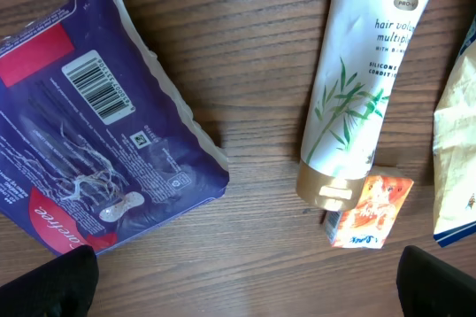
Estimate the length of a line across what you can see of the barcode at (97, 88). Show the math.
True size ≈ 1.8 cm
Opposite edges: (84, 98), (114, 78)
Apparent size = √((114 - 84)² + (98 - 78)²) = 36 px
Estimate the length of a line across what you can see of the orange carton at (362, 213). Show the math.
True size ≈ 7.9 cm
Opposite edges: (346, 247), (386, 167)
Apparent size = √((386 - 346)² + (247 - 167)²) = 89 px
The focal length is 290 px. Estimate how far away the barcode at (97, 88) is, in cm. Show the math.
Depth = focal length × true size / apparent size = 290 × 1.8 / 36 = 14.5 cm
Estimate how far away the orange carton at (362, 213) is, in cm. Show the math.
Depth = focal length × true size / apparent size = 290 × 7.9 / 89 = 25.7 cm
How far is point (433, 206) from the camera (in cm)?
26.0
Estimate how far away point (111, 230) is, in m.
0.180
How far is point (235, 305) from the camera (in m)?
0.328
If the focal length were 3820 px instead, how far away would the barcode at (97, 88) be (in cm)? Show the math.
Depth = focal length × true size / apparent size = 3820 × 1.8 / 36 = 191.0 cm
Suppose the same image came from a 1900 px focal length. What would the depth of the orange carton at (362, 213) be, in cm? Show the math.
Depth = focal length × true size / apparent size = 1900 × 7.9 / 89 = 168.7 cm
